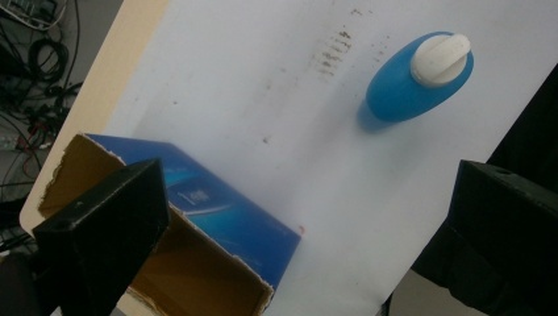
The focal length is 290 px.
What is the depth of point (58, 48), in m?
1.257
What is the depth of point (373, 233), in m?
0.386
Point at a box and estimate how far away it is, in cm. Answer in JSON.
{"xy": [213, 267], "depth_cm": 40.8}
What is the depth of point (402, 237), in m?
0.379
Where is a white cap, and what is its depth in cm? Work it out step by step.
Position in the image: (438, 62)
Opposite edges: (440, 36), (440, 86)
Apparent size = 86 - 36 = 50 px
True size ~ 3.3 cm
Distance from the camera = focal length * true size / apparent size = 290 * 3.3 / 50 = 19.1 cm
